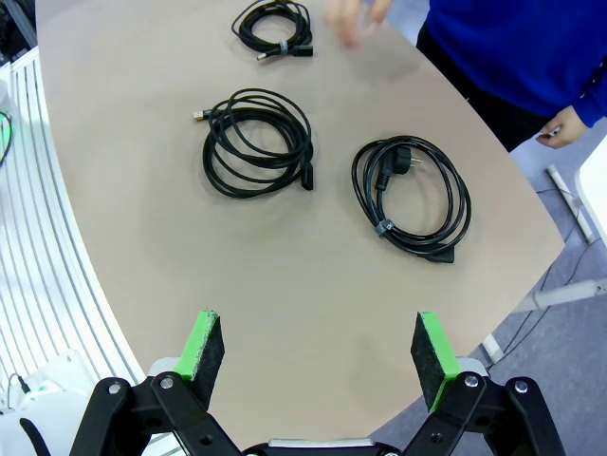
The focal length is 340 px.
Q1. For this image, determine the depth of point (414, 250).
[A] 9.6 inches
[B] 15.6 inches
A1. [B]

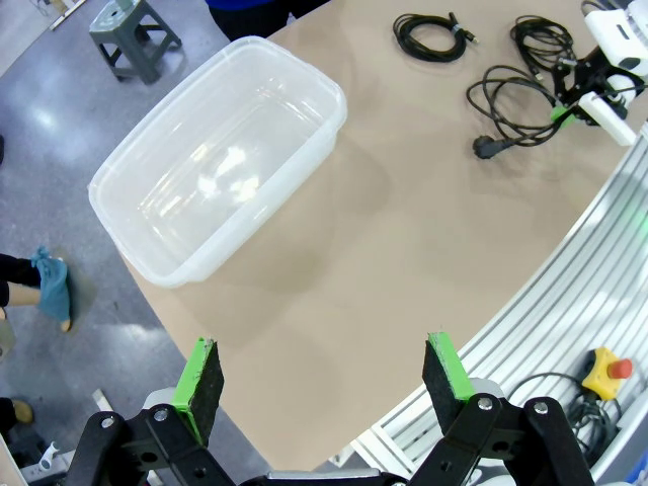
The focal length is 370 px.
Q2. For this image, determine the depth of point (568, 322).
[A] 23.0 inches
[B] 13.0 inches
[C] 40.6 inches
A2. [A]

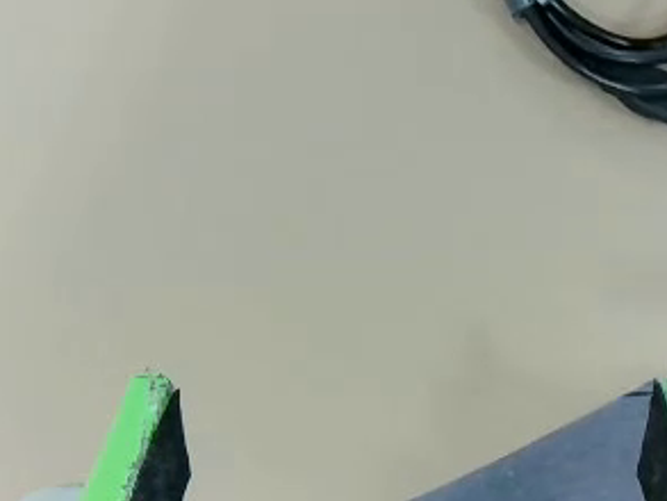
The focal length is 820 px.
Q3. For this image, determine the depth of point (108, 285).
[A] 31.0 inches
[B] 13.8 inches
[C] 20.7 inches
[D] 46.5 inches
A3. [B]

